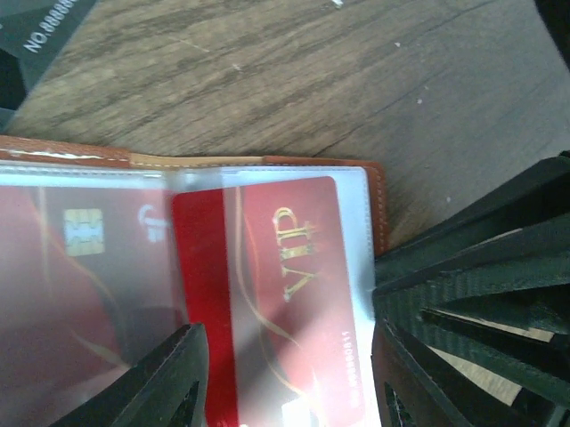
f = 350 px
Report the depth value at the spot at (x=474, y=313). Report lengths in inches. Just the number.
5.1
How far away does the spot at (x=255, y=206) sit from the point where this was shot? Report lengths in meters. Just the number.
0.106
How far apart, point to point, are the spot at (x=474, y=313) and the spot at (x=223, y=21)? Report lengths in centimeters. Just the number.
13.8
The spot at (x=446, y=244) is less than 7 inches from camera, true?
Yes.
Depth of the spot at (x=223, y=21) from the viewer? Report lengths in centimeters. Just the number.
11.8
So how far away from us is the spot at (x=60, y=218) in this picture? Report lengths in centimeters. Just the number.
9.2
